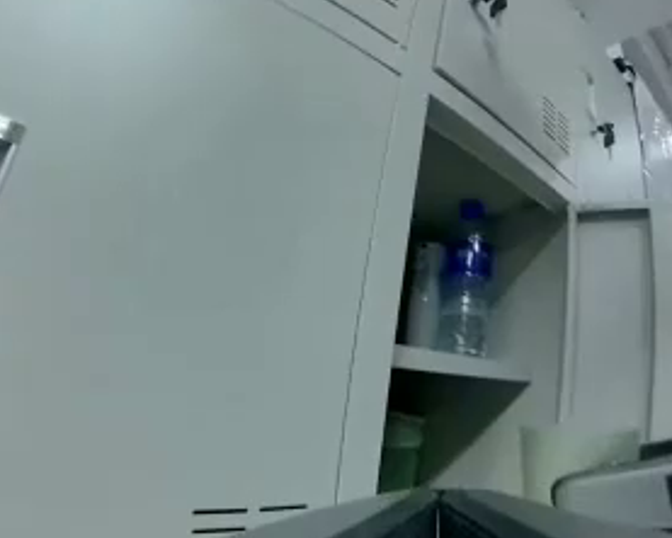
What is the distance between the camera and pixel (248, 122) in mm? 214
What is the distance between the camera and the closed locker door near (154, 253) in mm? 181
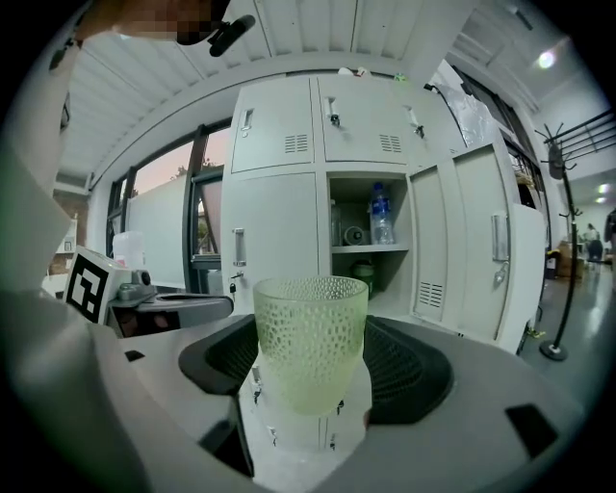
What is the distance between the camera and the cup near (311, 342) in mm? 60
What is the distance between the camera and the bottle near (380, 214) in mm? 485
